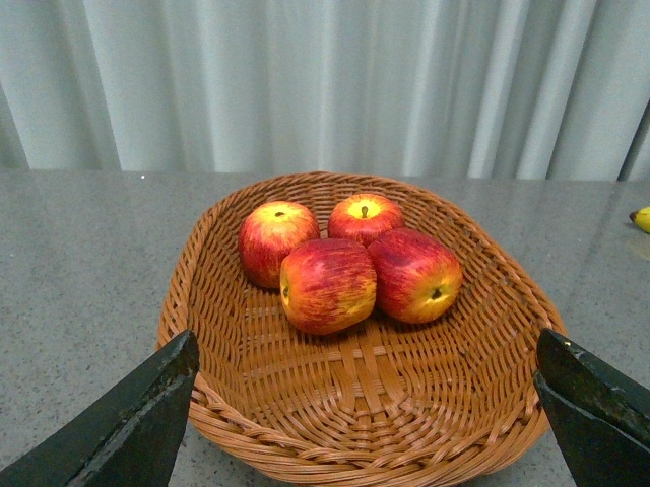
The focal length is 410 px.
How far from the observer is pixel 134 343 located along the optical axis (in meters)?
0.306

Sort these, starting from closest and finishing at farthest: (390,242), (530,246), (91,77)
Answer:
1. (390,242)
2. (530,246)
3. (91,77)

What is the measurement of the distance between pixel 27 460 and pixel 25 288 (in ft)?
1.249

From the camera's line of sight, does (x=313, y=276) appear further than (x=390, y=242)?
No

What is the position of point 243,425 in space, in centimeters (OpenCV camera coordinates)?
(-3.5, 7.5, 17.2)

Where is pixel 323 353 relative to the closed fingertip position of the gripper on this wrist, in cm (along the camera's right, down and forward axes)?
(-1.0, 5.2, 18.3)

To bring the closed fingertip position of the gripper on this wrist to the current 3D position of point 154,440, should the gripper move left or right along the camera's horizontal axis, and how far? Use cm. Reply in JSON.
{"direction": "left", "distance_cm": 4.2}

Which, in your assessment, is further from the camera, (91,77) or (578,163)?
(578,163)

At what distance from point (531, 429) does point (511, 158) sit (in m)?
0.579

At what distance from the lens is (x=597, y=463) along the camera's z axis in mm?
79

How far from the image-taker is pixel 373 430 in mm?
234

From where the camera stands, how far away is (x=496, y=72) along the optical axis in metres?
0.575

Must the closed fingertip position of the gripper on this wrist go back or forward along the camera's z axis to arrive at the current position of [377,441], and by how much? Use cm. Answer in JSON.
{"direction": "forward", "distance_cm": 12.5}

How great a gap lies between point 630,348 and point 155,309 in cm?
38.3

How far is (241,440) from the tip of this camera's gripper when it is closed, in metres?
0.095

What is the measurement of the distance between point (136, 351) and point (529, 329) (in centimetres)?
27.0

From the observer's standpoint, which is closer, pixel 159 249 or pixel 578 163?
pixel 159 249

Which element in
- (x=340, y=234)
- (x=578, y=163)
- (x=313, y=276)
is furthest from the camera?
(x=578, y=163)

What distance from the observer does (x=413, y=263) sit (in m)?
0.280

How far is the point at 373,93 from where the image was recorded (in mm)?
616

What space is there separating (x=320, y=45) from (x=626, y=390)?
1.862 feet

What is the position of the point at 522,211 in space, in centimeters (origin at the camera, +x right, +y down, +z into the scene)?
(26.4, -5.1, 53.7)

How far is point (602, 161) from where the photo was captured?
637 millimetres

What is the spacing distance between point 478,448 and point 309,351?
0.141 meters

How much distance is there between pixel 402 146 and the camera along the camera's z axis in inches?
25.07

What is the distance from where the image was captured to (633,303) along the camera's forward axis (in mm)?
364

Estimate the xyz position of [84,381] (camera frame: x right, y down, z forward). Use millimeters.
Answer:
(-163, 90, 274)
